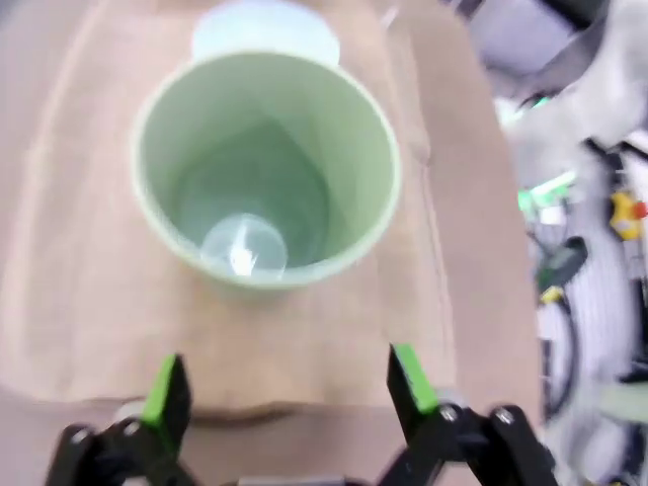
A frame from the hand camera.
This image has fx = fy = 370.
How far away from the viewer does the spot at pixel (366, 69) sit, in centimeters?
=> Roughly 33.6 cm
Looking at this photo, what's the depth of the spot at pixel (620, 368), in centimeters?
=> Roughly 52.7 cm
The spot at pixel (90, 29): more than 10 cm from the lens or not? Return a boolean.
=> True
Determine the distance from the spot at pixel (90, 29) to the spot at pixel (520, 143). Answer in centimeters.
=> Roughly 61.8 cm
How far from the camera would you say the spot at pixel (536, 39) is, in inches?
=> Roughly 56.9 in
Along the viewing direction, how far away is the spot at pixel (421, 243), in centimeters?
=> Roughly 31.3 cm
